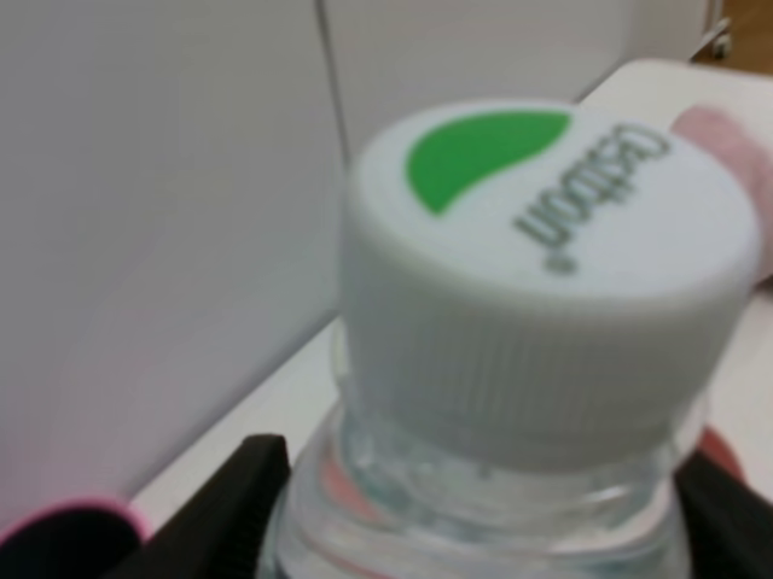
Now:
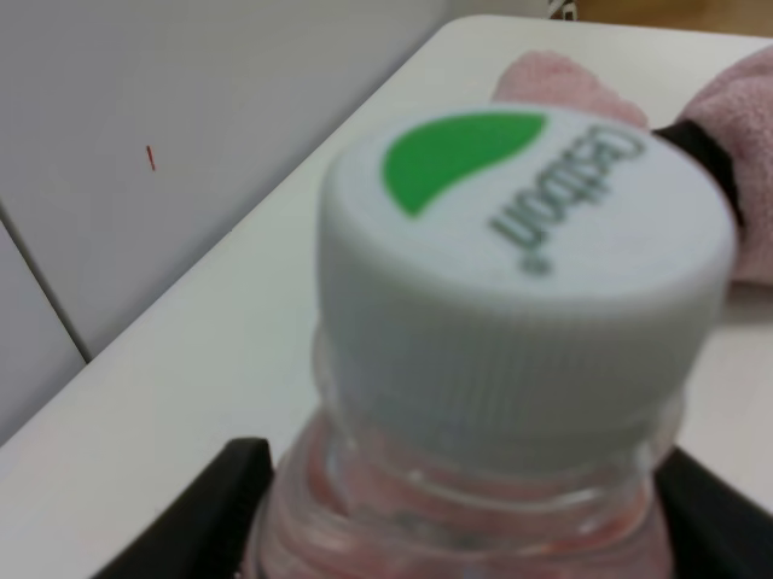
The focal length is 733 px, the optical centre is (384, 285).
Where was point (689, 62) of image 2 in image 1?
[767, 117]
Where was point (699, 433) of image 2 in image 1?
[723, 370]
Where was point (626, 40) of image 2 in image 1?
[719, 95]
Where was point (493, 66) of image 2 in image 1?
[608, 109]
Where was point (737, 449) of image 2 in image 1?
[746, 380]
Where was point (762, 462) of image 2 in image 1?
[761, 389]
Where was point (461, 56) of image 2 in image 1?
[583, 98]
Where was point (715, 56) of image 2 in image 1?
out of view
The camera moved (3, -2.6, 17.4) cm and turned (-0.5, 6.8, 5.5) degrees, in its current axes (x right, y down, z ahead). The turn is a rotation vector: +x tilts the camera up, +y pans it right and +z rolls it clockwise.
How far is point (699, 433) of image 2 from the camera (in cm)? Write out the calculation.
Match in image 1: (723, 370)
Lens distortion: small
Corrected for the turn = (723, 370) rotated by (0.5, -6.8, -5.5) degrees = (628, 332)
Parallax in y = 332 − 433 = -101 px
Pixels from centre = 332 − 285 = 47 px
Depth = (focal length × move down − pixels from centre × move ahead) / parallax = (733 × (-2.6) − 47 × 17.4) / (-101) = (-1905.8 − 817.8) / (-101) = -2723.6 / (-101) = 27.0 cm
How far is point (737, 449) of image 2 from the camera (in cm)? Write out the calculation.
Match in image 1: (746, 380)
Lens distortion: small
Corrected for the turn = (746, 380) rotated by (0.5, -6.8, -5.5) degrees = (650, 340)
Parallax in y = 340 − 449 = -109 px
Pixels from centre = 340 − 285 = 55 px
Depth = (focal length × move down − pixels from centre × move ahead) / parallax = (733 × (-2.6) − 55 × 17.4) / (-109) = (-1905.8 − 957) / (-109) = -2862.8 / (-109) = 26.3 cm
